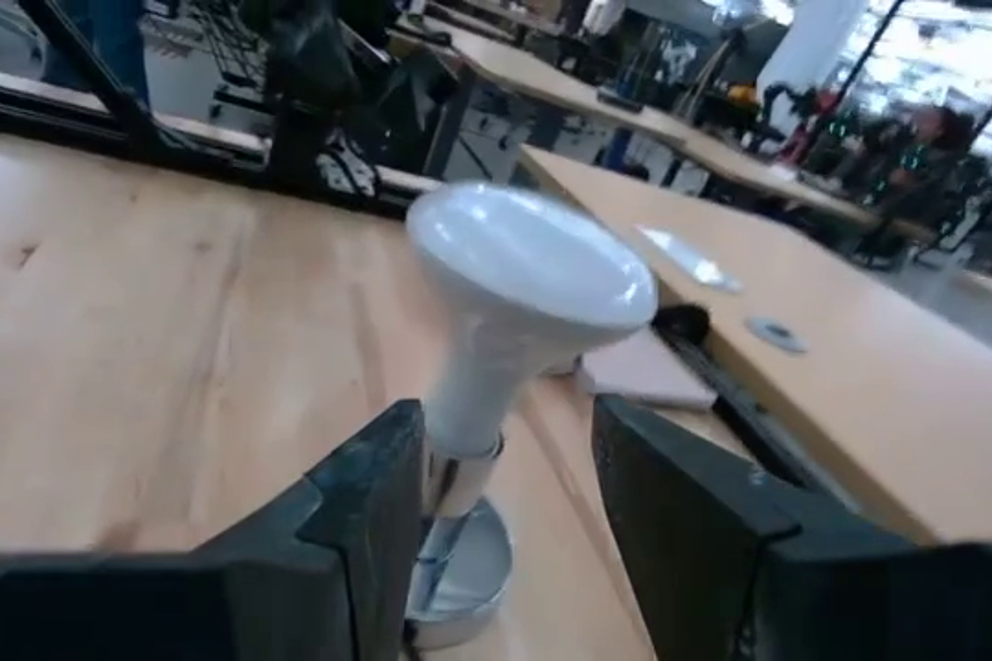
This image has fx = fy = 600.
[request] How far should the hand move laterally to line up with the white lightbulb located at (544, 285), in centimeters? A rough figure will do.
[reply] 2 cm right
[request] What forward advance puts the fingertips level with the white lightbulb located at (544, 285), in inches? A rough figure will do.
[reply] 3 in
